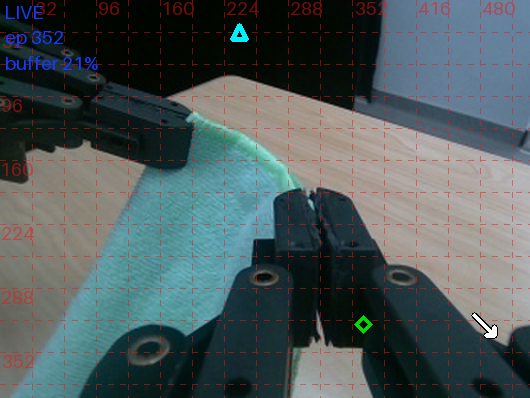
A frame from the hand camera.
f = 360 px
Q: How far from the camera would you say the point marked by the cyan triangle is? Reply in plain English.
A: About 116.3 centimeters from the camera.
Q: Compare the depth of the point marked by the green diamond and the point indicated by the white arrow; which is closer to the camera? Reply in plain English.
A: Pretty sure it's the point marked by the green diamond.
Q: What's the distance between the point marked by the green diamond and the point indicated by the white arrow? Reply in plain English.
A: About 20.7 centimeters.
